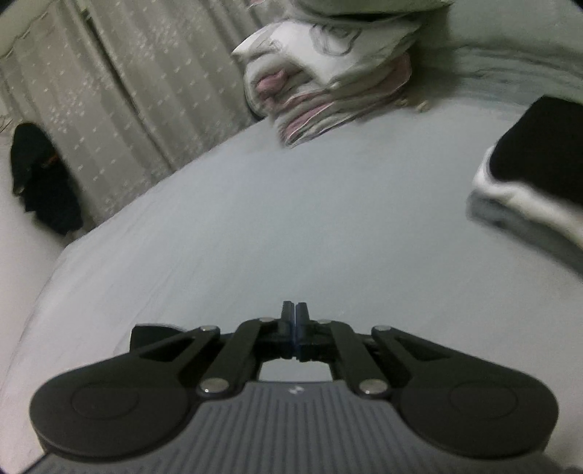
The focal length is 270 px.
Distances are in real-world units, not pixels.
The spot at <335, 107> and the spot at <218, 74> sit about 63.1 inches from each other.
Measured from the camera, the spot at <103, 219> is 79.3 inches away.
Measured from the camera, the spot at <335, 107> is 26.9 inches away.
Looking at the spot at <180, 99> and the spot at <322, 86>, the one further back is the spot at <180, 99>.
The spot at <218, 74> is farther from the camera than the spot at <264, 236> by 52.7 inches.
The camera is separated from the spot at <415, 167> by 15.6 inches.
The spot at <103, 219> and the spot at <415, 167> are 99.0 inches apart.
